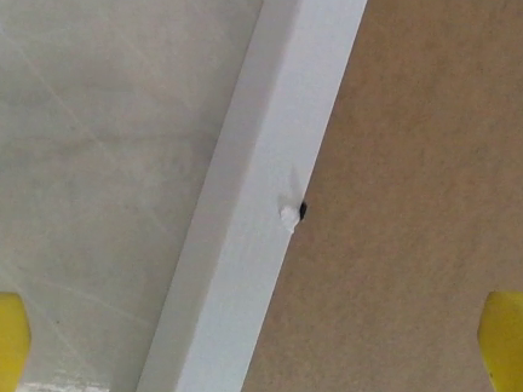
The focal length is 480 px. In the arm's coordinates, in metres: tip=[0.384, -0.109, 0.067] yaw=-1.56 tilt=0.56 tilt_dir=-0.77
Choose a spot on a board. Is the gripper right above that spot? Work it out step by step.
Board: pixel (475, 114)
Spot straight below the gripper: (211, 277)
Offset right in the image ≈ 0.107 m
Offset up in the image ≈ 0.038 m
Image right, in the arm's axes = (cos(yaw), sin(yaw)) = (cos(-1.56), sin(-1.56)) = (0.011, -1.000)
Image up, in the arm's axes = (-sin(yaw), cos(yaw)) = (1.000, 0.011)
Move = offset right × image right + offset up × image up = 0.107 × (0.011, -1.000) + 0.038 × (1.000, 0.011) = (0.039, -0.107) m
New position = tip + move = (0.384, -0.109) + (0.039, -0.107) = (0.423, -0.216) m
Distance to move = √(0.039² + (-0.107)²) = 0.114 m
Lined up (within 0.02 m)? 0.114 ≥ 0.02, so no
